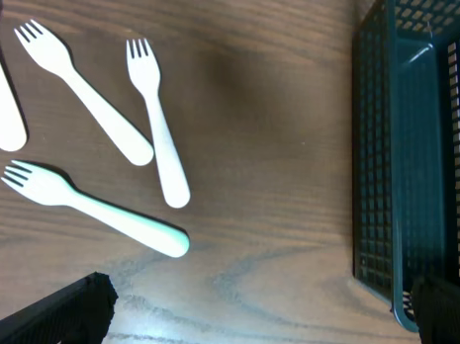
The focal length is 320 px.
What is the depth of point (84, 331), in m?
0.084
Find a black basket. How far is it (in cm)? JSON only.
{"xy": [445, 221], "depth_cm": 32.5}
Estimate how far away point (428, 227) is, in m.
0.324
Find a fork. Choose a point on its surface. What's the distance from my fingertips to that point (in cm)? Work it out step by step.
Where the fingertips would meet: at (256, 292), depth ≈ 9.5 cm
Fork: at (36, 182), depth ≈ 25.4 cm
Forward = object depth - fingertip depth = 25.4 - 9.5 = 15.9 cm
Right of the fingertips ≈ -17.7 cm
Down from the fingertips ≈ -3.1 cm
Distance = sqrt(forward^2 + right^2 + down^2) = sqrt(15.9^2 + (-17.7)^2 + (-3.1)^2) = 24.0 cm
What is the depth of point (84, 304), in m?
0.083
